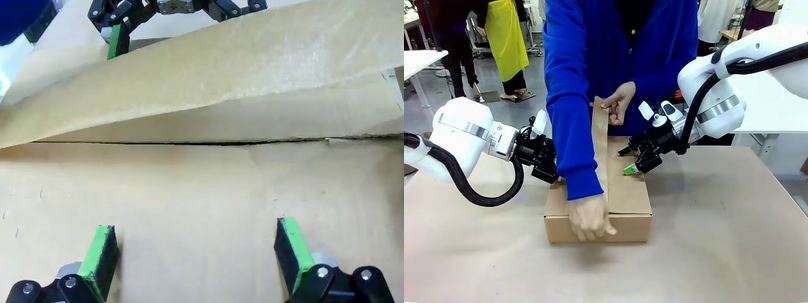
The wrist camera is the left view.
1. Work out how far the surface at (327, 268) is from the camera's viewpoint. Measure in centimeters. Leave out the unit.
9.9
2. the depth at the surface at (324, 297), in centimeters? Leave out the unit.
9.0
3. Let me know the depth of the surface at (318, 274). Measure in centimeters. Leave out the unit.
9.6
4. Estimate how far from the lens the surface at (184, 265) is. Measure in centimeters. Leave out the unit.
15.5
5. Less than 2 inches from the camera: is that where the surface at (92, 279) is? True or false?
False.
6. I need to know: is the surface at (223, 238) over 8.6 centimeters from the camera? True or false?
True.
